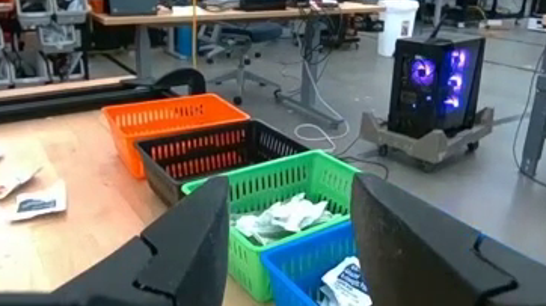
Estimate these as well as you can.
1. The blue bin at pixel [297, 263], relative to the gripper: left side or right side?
Right, I think.
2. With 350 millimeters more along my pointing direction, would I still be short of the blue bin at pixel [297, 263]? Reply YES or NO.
NO.
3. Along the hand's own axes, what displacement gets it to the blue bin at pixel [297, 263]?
Move the gripper 27 millimeters right, 156 millimeters down and 176 millimeters forward.
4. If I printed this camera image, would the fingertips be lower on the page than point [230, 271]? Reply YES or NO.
NO.
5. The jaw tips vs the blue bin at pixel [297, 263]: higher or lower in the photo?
In the photo, the jaw tips appear higher than the blue bin at pixel [297, 263].
